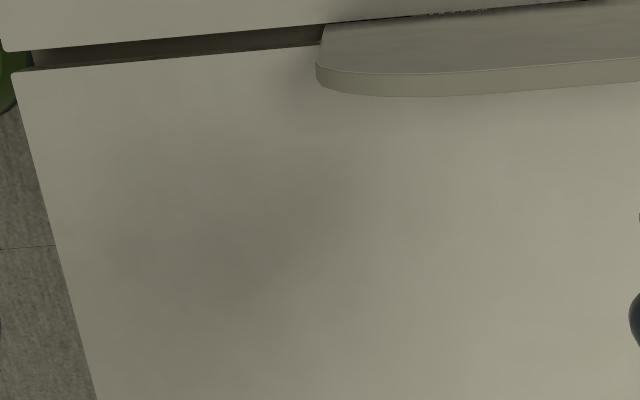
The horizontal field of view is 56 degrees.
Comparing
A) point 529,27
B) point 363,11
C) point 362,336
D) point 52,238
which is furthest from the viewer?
point 52,238

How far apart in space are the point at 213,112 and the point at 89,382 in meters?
1.180

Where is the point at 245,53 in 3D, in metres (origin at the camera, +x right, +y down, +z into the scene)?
(-0.047, -0.092, 0.378)

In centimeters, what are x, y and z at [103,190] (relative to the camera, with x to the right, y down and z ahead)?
(-14.8, -0.6, 41.0)

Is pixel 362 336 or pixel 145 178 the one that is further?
pixel 362 336

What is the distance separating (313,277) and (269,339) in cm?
6.2

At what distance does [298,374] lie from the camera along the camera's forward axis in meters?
0.465

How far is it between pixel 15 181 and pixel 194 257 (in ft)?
3.056

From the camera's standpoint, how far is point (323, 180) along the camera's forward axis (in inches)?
16.08

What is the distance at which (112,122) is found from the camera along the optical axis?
0.393 meters

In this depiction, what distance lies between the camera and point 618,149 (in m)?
0.402

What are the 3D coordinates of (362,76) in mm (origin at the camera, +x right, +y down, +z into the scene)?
(14, -41, 202)

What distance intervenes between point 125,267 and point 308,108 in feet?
0.574

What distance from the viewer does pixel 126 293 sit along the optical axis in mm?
439

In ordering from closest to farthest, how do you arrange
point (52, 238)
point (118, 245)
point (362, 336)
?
point (118, 245), point (362, 336), point (52, 238)

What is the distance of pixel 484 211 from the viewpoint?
16.42 inches

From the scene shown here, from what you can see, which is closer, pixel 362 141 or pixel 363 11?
pixel 363 11

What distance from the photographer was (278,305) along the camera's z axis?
443 millimetres

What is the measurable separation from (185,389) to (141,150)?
0.194 m

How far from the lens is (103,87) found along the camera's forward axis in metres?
0.385

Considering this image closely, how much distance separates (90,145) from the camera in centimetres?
39.9

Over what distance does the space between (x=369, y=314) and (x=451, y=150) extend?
0.136 metres
